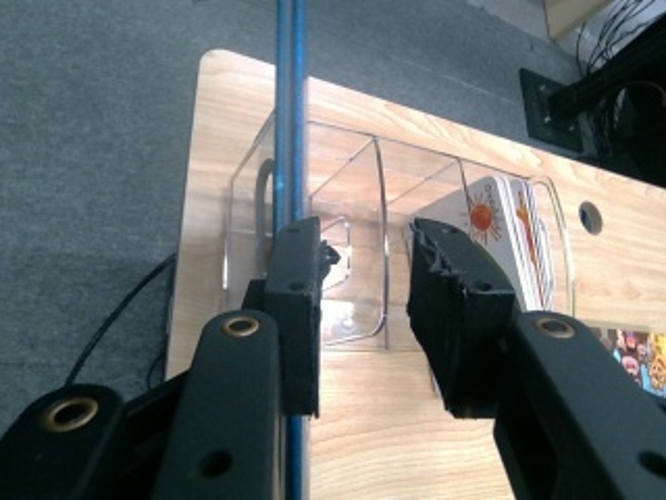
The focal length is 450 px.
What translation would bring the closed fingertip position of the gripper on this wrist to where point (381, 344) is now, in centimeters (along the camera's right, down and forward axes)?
(3.9, 8.9, 32.4)

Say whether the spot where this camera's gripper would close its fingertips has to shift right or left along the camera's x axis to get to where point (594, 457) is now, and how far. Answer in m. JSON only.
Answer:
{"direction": "right", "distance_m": 0.022}

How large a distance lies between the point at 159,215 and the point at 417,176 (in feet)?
2.50

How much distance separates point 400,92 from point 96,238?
99.7 centimetres

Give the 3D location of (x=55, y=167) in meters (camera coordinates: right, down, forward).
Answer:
(-0.583, -0.173, 0.928)

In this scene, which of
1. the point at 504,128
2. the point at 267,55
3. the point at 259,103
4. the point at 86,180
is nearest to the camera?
the point at 259,103

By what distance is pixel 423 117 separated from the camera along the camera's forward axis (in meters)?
0.55

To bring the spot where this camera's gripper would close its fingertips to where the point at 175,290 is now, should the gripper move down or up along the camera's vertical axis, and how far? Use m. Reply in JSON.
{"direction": "down", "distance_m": 0.031}

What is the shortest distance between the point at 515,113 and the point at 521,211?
149.2 centimetres

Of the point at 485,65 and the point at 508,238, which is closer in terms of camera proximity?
the point at 508,238

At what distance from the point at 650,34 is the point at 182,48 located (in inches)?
58.67

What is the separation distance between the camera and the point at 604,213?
26.08 inches

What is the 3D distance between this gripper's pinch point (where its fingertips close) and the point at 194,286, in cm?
28.6

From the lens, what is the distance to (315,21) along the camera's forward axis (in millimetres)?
1360

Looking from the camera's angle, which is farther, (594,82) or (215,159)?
(594,82)

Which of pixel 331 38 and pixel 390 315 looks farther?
pixel 331 38

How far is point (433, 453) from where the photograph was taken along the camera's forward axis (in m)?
0.43

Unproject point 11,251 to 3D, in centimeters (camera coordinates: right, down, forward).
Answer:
(-62.3, 0.2, 85.5)

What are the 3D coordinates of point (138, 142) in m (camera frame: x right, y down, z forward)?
(-0.447, -0.246, 1.023)

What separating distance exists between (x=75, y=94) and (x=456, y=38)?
1283mm

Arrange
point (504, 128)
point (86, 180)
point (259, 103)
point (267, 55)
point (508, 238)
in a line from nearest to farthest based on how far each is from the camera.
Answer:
1. point (508, 238)
2. point (259, 103)
3. point (86, 180)
4. point (267, 55)
5. point (504, 128)

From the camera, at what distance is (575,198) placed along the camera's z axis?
0.64 meters

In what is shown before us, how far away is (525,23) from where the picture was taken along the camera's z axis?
1866 mm

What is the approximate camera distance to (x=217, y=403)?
0.06 metres

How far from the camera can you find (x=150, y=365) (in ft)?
3.02

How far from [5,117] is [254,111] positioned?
773mm

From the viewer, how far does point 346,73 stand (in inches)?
53.68
